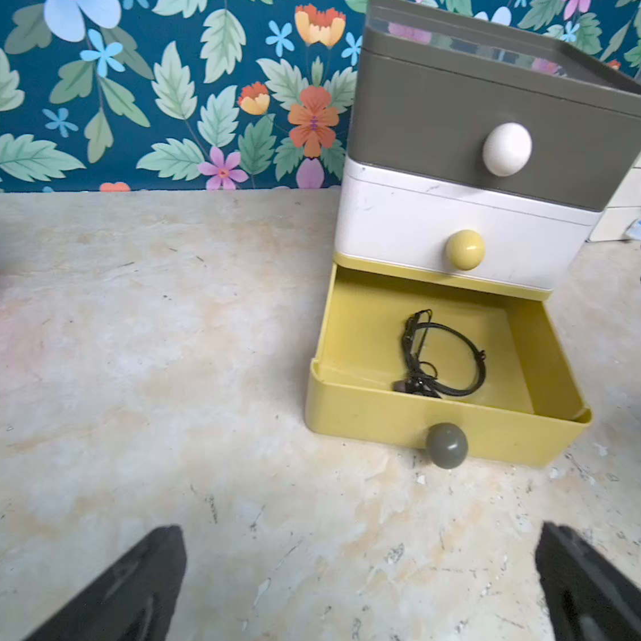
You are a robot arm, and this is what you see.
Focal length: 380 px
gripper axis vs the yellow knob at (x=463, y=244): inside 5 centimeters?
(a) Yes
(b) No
b
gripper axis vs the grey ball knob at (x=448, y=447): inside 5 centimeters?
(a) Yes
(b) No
b
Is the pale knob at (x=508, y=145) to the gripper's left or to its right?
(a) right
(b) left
a
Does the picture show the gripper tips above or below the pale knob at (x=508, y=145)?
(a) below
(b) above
a
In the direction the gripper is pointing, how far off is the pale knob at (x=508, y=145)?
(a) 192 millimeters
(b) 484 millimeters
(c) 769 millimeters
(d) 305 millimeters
a
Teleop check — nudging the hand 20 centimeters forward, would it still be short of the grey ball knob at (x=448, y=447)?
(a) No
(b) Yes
a
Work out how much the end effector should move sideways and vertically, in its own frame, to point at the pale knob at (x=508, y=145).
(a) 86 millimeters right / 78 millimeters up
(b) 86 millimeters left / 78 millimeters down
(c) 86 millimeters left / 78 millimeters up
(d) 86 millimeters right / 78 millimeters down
a
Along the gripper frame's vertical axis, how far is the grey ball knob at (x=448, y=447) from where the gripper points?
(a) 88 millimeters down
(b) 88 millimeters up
a
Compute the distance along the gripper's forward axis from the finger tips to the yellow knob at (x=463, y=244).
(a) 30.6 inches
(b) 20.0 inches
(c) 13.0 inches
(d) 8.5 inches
d
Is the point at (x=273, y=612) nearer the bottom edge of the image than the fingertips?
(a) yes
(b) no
a
